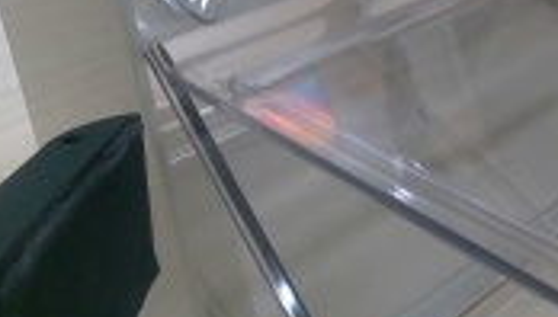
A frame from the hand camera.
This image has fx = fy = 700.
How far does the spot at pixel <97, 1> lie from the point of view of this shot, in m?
0.104
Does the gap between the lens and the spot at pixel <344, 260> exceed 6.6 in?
Yes
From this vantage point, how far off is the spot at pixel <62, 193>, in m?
0.079
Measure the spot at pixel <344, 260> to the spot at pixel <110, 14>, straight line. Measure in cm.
14.9
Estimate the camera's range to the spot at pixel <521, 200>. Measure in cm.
25.5
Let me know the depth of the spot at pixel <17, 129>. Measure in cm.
26.6
